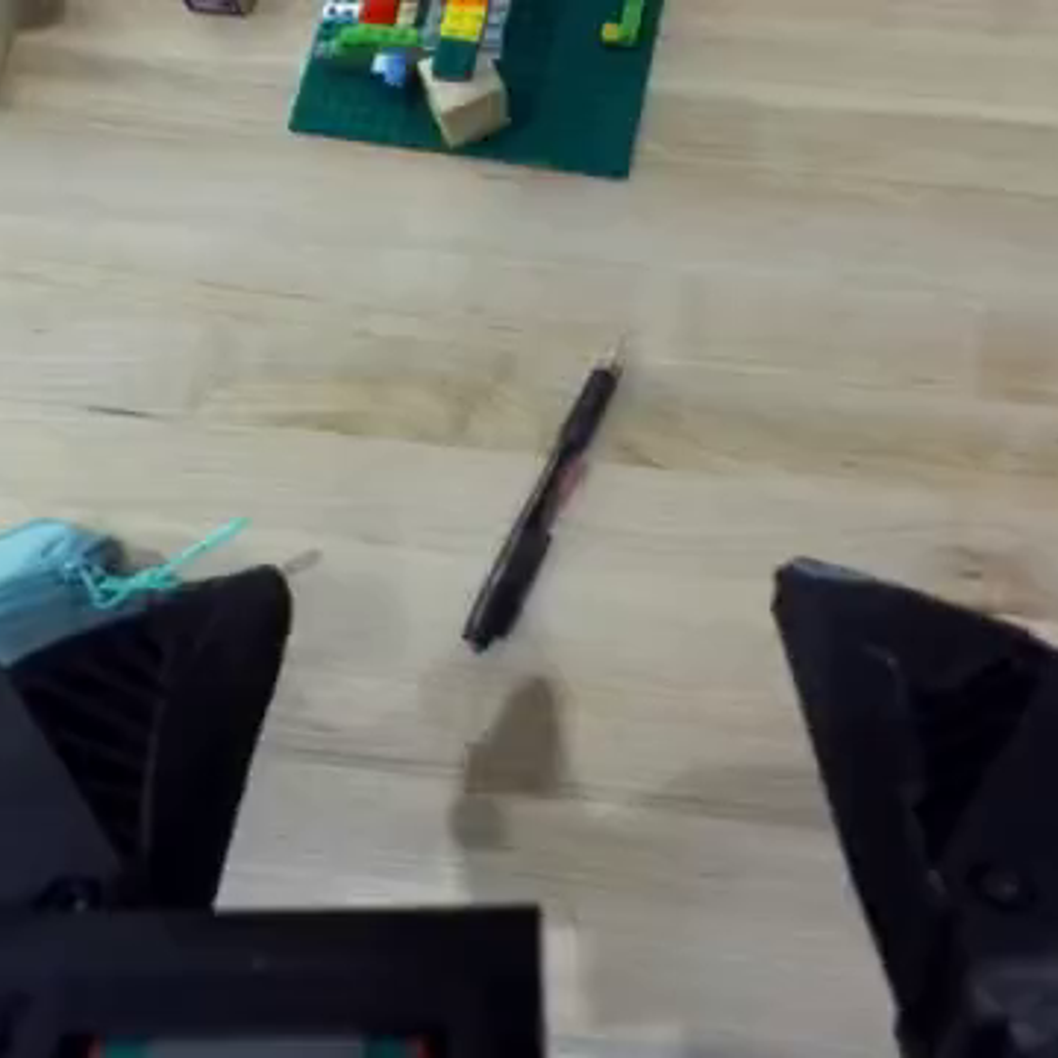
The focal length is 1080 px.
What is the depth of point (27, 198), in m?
0.503
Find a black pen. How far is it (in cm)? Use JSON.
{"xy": [542, 506], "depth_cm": 44.1}
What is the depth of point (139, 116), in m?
0.512
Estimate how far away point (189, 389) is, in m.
0.471
